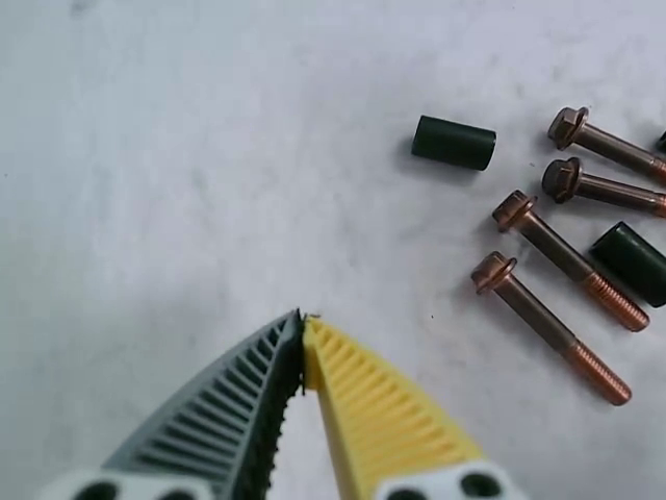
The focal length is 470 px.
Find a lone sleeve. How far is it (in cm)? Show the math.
Pixel: (453, 142)
Edges: (415, 135), (492, 152)
Size in the image = sqrt((492 - 415)**2 + (152 - 135)**2) = 79 px
Physical size ~ 3.1 cm
Depth = focal length * physical size / size in the image = 470 * 3.1 / 79 = 18.4 cm
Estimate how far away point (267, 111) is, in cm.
20.3
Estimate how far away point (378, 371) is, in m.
0.108
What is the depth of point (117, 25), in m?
0.212
